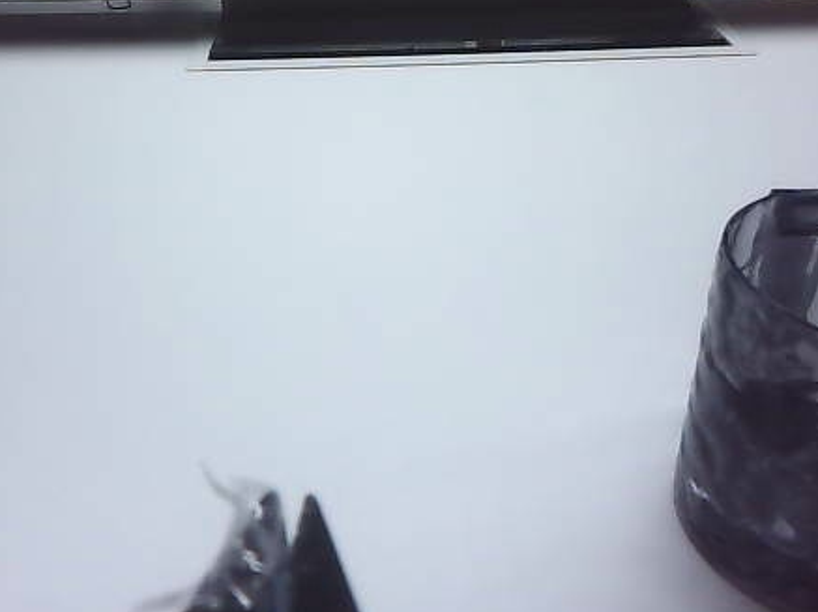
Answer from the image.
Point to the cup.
<817, 403>
